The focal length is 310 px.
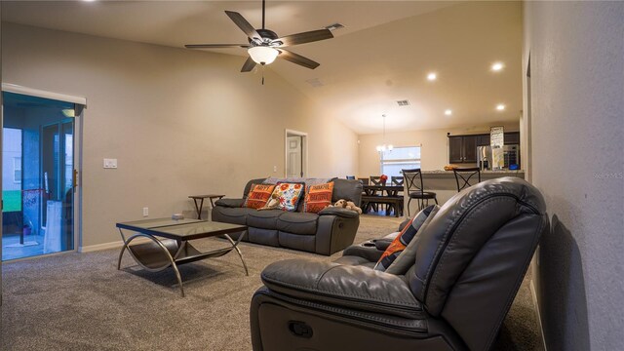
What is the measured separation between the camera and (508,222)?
0.83 metres

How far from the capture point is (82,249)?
3.94 metres

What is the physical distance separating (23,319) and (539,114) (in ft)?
11.2

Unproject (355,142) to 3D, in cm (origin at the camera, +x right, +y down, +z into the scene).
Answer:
(148, -111, 1062)

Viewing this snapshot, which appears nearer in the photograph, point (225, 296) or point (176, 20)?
point (225, 296)

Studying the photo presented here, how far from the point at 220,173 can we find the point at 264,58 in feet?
9.46

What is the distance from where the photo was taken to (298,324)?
1.15 metres

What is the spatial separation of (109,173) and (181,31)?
217cm

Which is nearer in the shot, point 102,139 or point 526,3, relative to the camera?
point 526,3

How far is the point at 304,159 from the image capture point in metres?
7.75

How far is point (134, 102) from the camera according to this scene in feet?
14.7

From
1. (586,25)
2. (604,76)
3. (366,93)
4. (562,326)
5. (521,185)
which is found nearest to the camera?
(604,76)

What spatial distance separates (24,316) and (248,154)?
169 inches

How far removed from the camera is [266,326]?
1213mm

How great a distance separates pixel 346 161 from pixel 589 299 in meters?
9.30

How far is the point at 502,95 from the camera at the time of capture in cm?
682

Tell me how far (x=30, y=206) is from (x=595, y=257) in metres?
4.99

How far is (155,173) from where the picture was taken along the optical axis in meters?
4.70

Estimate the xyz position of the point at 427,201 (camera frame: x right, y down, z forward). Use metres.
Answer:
(2.21, 0.50, 5.98)

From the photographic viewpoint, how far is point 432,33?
16.4ft

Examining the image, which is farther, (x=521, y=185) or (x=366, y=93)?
(x=366, y=93)

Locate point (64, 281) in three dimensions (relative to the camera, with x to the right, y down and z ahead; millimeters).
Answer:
(-2231, 955, 2814)

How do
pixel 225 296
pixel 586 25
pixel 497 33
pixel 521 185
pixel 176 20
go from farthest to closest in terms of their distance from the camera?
pixel 497 33 > pixel 176 20 > pixel 225 296 > pixel 521 185 > pixel 586 25
